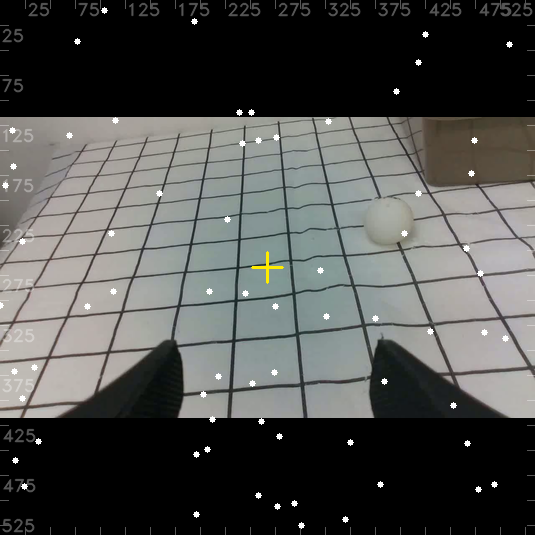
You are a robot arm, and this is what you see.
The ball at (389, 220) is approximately 4.0 centimetres in width.
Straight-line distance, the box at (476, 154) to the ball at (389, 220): 11.4 centimetres.
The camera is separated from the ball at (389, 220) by 31.1 centimetres.
